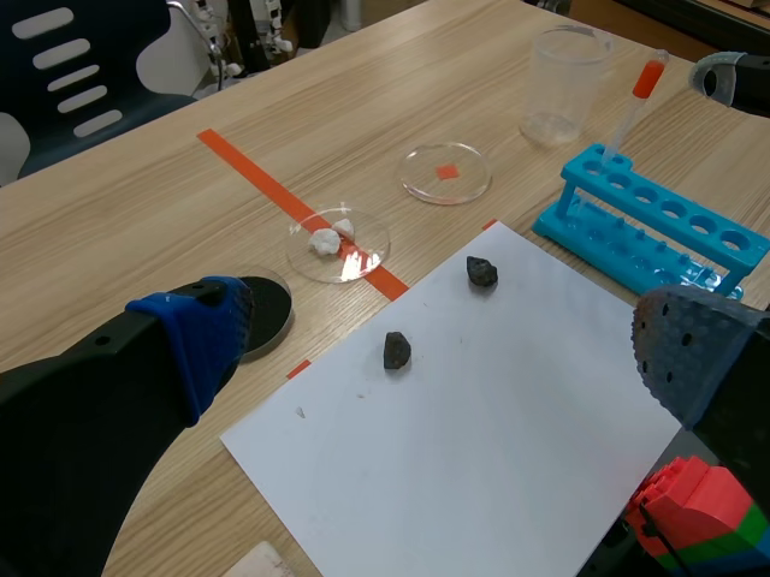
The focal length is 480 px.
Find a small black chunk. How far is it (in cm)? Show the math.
Pixel: (397, 354)
Endpoints: (397, 332), (397, 368)
Size in the image = 368 − 332 = 36 px
Real size ≈ 2.6 cm
Depth = focal length × real size / size in the image = 480 × 2.6 / 36 = 34.7 cm
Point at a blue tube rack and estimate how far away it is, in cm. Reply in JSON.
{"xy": [640, 261], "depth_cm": 38.8}
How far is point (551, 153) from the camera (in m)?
0.50
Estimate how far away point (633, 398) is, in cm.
33.0
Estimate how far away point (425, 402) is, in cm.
33.0
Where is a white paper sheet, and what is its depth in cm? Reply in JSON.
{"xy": [487, 459], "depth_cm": 30.5}
